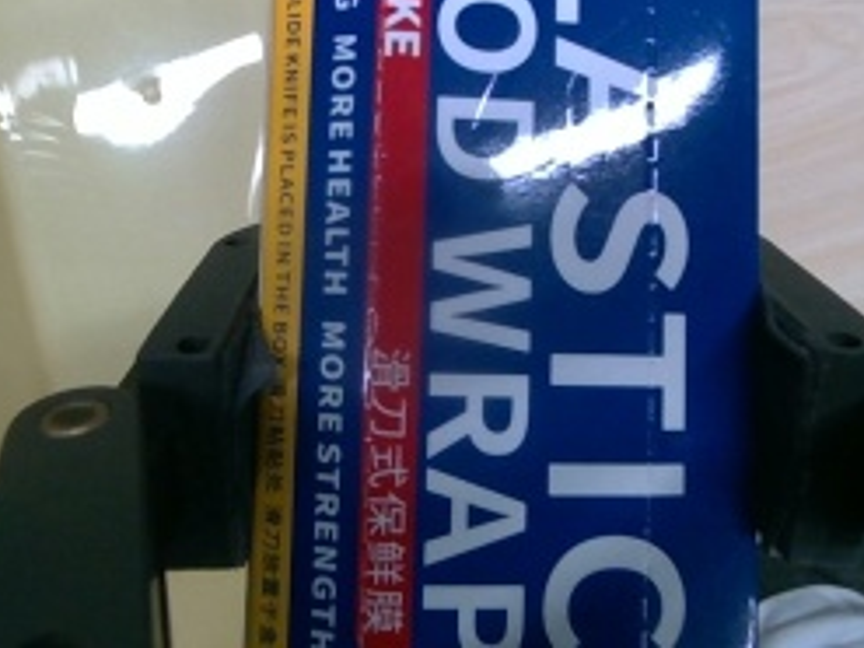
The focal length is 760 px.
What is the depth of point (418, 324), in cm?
8.2
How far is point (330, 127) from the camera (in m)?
0.083
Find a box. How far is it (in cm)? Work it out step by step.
Position in the image: (508, 278)
Opposite edges: (267, 223), (753, 228)
Apparent size = √((753 − 267)² + (228 − 223)²) = 486 px
True size ≈ 5.5 cm
Distance = focal length × true size ÷ apparent size = 760 × 5.5 ÷ 486 = 8.6 cm
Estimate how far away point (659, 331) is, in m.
0.083
